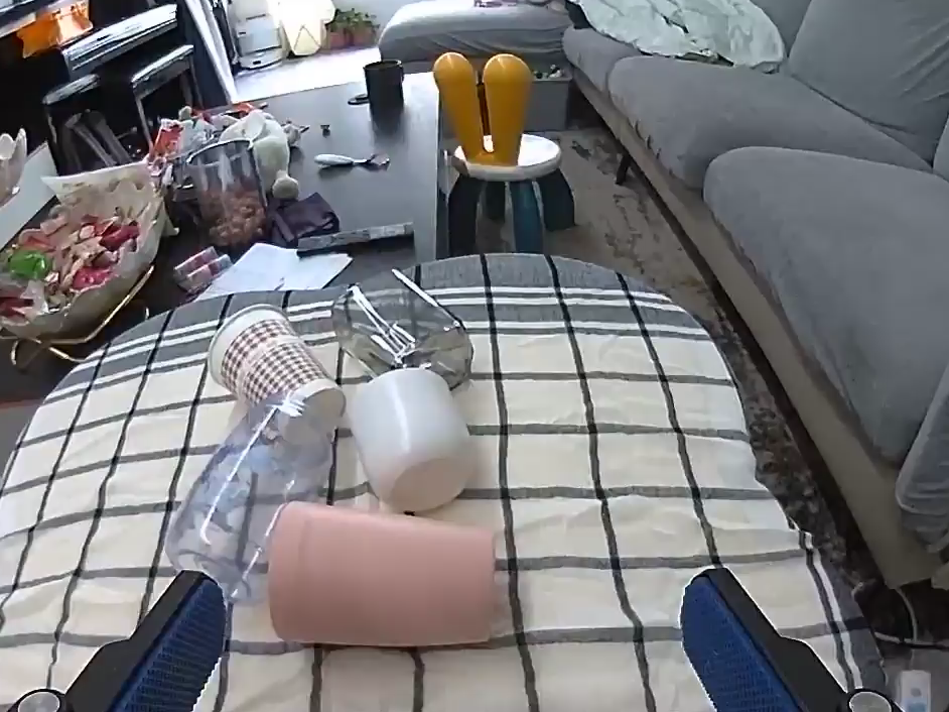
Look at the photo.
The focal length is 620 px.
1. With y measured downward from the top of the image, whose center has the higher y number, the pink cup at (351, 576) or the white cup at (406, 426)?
the pink cup
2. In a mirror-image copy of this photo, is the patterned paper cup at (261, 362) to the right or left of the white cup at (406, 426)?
right
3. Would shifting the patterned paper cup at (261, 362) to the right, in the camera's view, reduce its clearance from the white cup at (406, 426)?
yes
